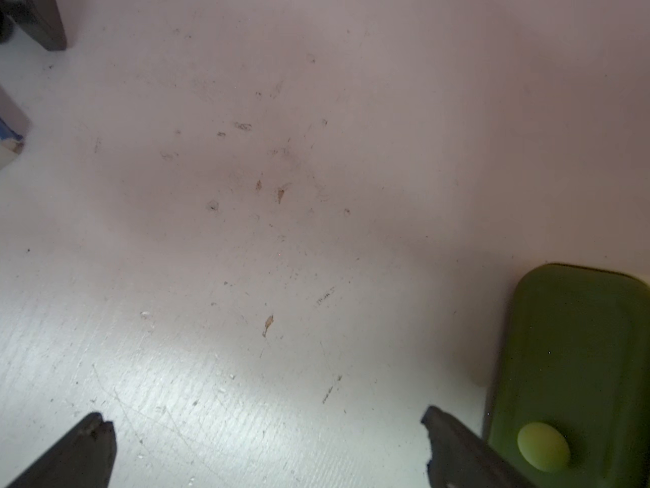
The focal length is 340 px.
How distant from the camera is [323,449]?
0.655ft

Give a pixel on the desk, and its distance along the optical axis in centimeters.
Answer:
(251, 154), 15.8 centimeters

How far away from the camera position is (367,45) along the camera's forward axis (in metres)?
0.182

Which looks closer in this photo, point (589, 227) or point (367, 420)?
point (367, 420)

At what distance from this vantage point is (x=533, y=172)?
0.844 feet

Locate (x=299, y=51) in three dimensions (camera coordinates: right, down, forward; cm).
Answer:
(-1.3, -8.7, 16.4)

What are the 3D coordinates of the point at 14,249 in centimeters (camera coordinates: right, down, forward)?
(-12.2, 0.2, 11.4)

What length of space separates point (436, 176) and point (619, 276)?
0.113m

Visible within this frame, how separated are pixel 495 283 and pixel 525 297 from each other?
0.070 ft

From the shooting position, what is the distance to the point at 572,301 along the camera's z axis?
0.235m

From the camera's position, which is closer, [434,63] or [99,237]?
[99,237]

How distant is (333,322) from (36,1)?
177mm

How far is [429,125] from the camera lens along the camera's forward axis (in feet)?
0.683

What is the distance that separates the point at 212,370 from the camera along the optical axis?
0.527ft

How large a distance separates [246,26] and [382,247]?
5.01 inches

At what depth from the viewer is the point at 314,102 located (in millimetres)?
171

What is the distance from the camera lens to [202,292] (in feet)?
0.504
